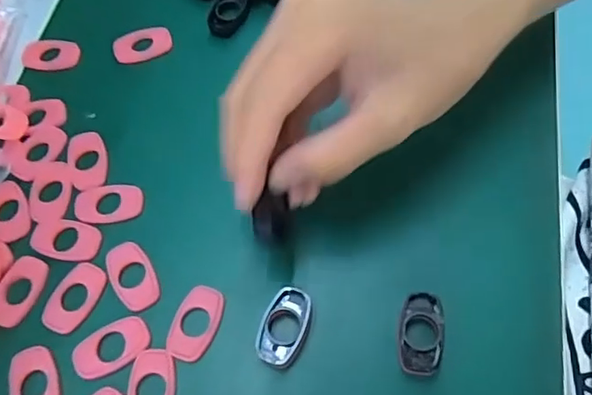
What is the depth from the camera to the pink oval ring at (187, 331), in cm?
23.5
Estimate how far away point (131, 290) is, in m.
0.244
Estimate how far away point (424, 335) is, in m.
0.220
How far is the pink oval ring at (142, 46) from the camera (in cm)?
30.9
